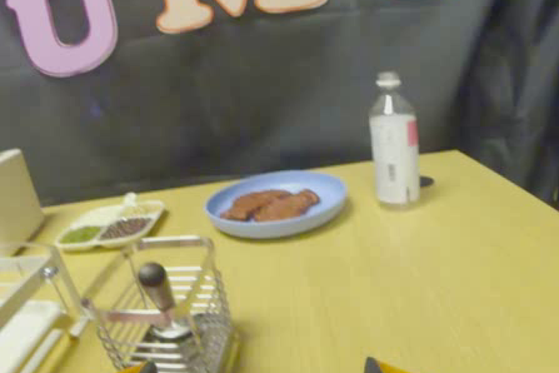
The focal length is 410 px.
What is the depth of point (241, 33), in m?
0.751
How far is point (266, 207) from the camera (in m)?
0.578
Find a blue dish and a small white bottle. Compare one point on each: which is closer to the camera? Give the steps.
Blue dish: pixel (290, 182), depth ≈ 64.9 cm
Small white bottle: pixel (395, 144), depth ≈ 51.2 cm
Depths: 51.2 < 64.9
Closer to the camera: small white bottle
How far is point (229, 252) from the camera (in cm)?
50.0
